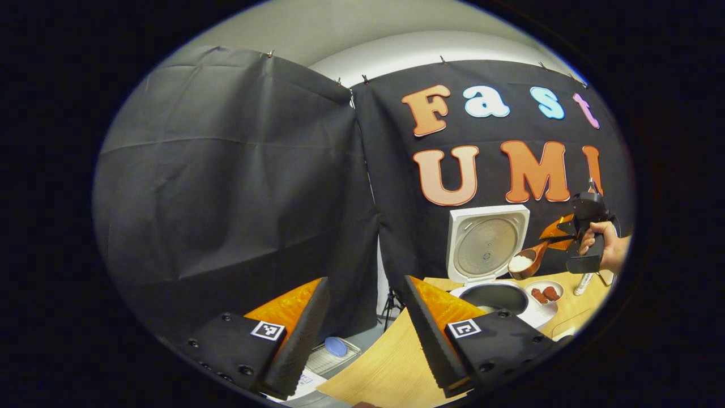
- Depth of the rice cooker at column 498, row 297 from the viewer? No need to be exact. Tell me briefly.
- 343mm or so.
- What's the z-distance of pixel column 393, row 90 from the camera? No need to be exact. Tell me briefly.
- About 930mm.
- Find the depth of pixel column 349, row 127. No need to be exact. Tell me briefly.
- I'd estimate 980mm.
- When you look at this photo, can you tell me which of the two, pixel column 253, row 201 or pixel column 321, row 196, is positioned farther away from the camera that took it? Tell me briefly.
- The farther one is pixel column 321, row 196.
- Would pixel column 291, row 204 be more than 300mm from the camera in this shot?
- Yep.
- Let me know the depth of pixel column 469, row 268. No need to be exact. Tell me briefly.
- Around 422mm.
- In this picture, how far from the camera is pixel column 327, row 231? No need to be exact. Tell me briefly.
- Estimated at 712mm.
